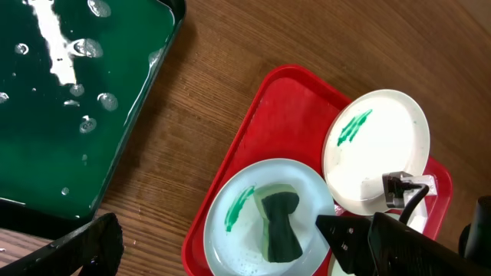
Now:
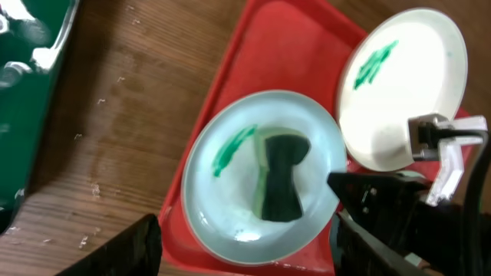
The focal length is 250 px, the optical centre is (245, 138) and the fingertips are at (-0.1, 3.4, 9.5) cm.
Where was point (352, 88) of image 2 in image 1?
[336, 144]
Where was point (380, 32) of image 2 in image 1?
[357, 103]
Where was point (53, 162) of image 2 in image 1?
[112, 185]
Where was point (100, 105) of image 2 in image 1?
[151, 145]
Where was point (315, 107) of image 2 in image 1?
[304, 167]
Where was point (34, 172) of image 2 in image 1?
[104, 194]
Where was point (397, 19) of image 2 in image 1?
[371, 94]
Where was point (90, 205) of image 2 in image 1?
[132, 221]
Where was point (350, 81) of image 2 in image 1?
[334, 139]
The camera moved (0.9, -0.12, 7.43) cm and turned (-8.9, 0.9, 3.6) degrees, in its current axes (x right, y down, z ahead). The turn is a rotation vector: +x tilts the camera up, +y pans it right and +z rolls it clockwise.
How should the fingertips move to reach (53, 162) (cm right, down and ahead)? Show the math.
In image 1: (112, 185)
Lens distortion: small
Without the rotation = (112, 185) rotated by (8.9, -0.9, -3.6) degrees = (112, 154)
Disparity in x = 112 - 53 = 59 px
Pixels from centre = 112 - 245 = -133 px
Depth = (focal length * move right - pixels from centre * move ahead) / disparity = (250 * 0.9 - (-133) * 7.43) / 59 = (225 - (-988.19)) / 59 = 1213.19 / 59 = 20.6 cm
Right of the camera: about -16.1 cm
Down from the camera: about 2.0 cm
Offset = (right, down, depth) - fingertips = (-16.1, 2.0, 20.6) - (-0.1, 3.4, 9.5) = (-16.0, -1.4, 11.1) cm
Between the fingers? no
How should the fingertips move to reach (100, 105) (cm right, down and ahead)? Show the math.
In image 1: (151, 145)
Lens distortion: small
Without the rotation = (151, 145) rotated by (8.9, -0.9, -3.6) degrees = (145, 112)
Disparity in x = 145 - 100 = 45 px
Pixels from centre = 145 - 245 = -100 px
Depth = (focal length * move right - pixels from centre * move ahead) / disparity = (250 * 0.9 - (-100) * 7.43) / 45 = (225 - (-743)) / 45 = 968 / 45 = 21.5 cm
Right of the camera: about -12.7 cm
Down from the camera: about -2.9 cm
Offset = (right, down, depth) - fingertips = (-12.7, -2.9, 21.5) - (-0.1, 3.4, 9.5) = (-12.6, -6.3, 12.0) cm
Between the fingers? no
